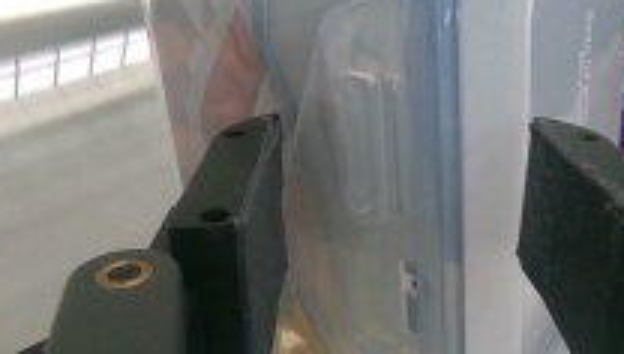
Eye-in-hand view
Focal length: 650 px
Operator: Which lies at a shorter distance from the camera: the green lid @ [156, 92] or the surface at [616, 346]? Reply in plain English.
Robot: I don't see any green lid in this image.
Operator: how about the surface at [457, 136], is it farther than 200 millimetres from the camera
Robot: No.
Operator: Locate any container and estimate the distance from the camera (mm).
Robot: [523, 19], 128 millimetres
